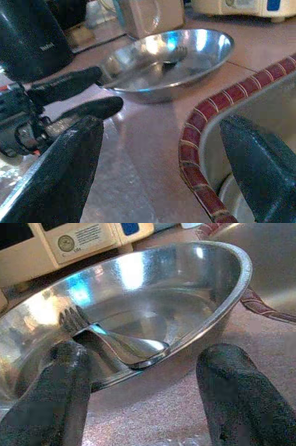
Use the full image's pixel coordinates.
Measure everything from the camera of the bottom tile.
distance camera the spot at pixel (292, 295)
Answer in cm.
42cm

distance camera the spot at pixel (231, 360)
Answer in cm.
9cm

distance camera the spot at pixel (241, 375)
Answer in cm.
8cm

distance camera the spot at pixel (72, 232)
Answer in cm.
33cm

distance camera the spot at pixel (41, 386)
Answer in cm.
7cm

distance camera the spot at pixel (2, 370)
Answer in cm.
20cm

